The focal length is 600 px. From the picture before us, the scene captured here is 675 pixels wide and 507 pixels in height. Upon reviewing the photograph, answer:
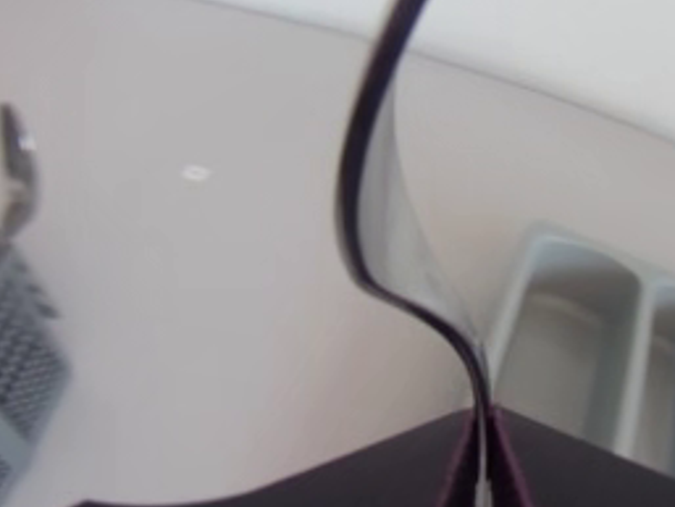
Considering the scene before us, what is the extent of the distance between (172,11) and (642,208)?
567mm

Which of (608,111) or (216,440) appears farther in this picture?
(608,111)

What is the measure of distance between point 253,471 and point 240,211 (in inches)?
7.99

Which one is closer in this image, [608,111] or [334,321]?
[334,321]

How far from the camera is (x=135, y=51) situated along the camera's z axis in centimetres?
60.4

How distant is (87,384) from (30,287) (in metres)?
0.086

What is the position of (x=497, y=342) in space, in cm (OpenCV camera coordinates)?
(8.8, 5.0, 32.2)

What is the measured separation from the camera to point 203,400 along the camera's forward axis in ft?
1.160

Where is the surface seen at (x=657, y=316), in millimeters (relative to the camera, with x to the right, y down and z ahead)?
(219, 44, 367)

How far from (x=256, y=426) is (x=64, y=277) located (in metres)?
0.186

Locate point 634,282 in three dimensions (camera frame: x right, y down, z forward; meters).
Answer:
(0.192, 0.019, 0.355)

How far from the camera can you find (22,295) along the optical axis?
294 mm

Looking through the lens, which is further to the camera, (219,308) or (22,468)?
(219,308)

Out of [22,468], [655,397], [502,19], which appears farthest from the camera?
[502,19]

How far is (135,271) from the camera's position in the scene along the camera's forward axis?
415mm

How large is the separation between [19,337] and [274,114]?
1.031ft

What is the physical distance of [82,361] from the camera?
366 millimetres

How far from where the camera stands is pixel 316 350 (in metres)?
0.380

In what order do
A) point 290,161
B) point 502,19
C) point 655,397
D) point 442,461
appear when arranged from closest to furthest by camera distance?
1. point 442,461
2. point 655,397
3. point 290,161
4. point 502,19

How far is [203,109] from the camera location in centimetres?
53.7

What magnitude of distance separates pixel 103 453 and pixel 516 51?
533 millimetres

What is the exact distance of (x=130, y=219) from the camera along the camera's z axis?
1.466 feet

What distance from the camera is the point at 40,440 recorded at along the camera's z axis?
0.328m
